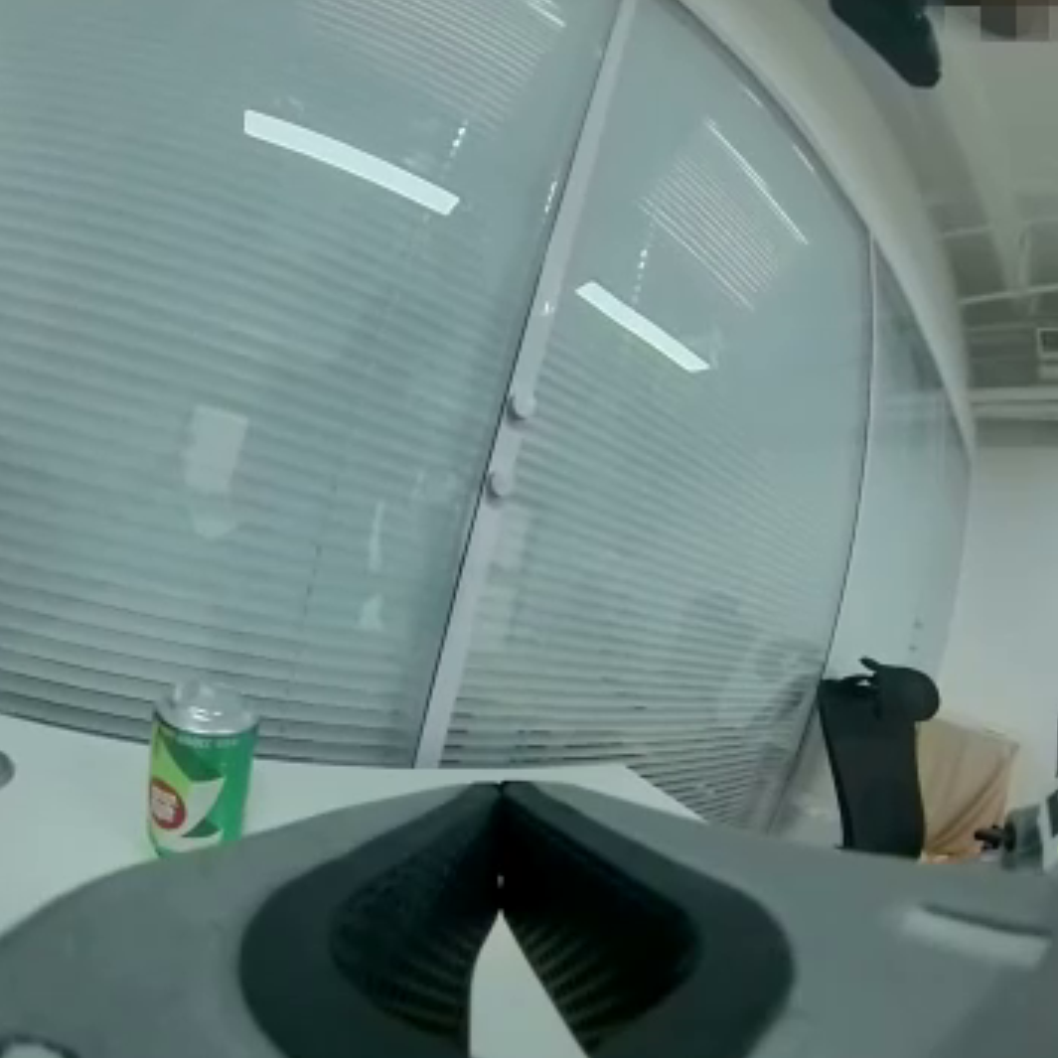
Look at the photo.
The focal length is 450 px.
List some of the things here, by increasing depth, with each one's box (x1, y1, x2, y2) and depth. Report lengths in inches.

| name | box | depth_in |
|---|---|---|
| green soda can | [146, 680, 256, 855] | 8.5 |
| black office chair | [817, 659, 939, 858] | 36.8 |

